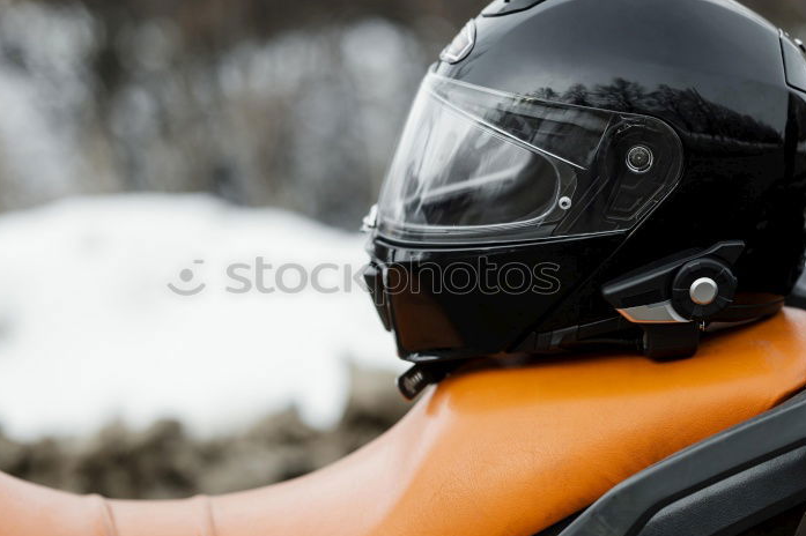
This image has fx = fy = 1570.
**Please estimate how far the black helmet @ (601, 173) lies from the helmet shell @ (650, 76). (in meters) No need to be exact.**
approx 0.07 meters

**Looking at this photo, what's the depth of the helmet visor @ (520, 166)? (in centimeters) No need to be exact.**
Close to 108 centimeters.

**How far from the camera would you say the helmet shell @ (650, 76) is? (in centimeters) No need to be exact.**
That's 106 centimeters.

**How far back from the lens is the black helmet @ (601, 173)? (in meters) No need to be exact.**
The black helmet @ (601, 173) sits about 1.06 meters away.

